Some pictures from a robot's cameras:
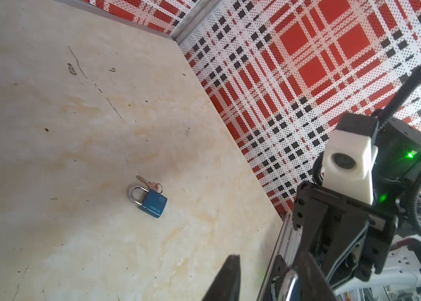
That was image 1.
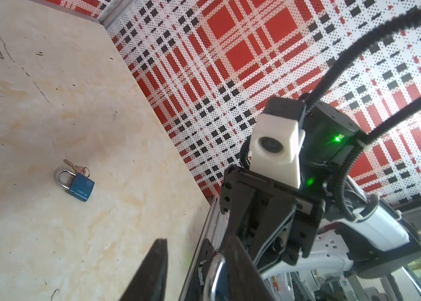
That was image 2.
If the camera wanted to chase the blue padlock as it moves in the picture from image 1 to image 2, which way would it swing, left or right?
Left

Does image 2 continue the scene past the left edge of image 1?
No

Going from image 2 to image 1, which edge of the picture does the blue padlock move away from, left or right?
Left

